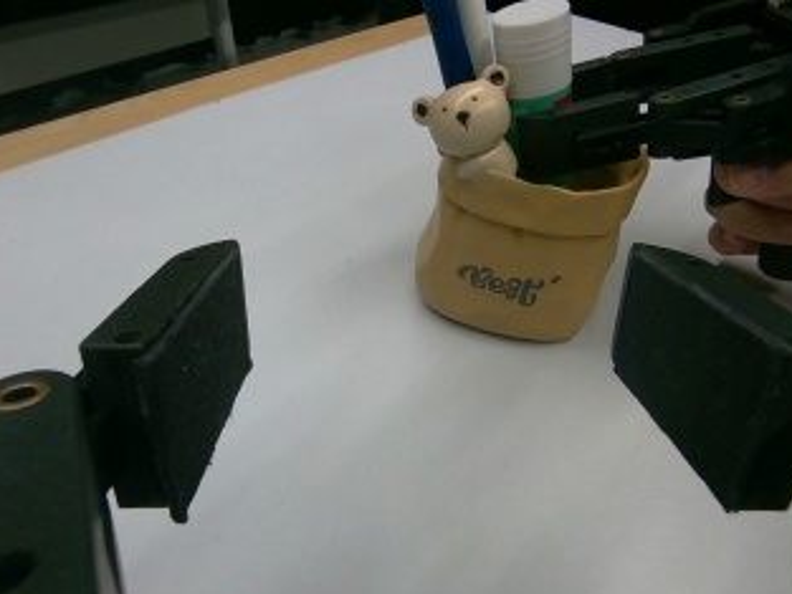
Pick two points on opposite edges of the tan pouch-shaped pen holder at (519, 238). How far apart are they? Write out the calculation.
Physical size ≈ 7.1 cm
Edges: (437, 206), (612, 256)
Size in pixels = √((612 − 437)² + (256 − 206)²) = 182 px
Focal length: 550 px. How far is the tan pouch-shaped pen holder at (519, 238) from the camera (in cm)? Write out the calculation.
Depth = focal length × physical size / size in pixels = 550 × 7.1 / 182 = 21.5 cm
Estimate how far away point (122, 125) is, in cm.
42.3
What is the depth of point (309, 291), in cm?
26.3
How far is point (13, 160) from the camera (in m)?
0.383
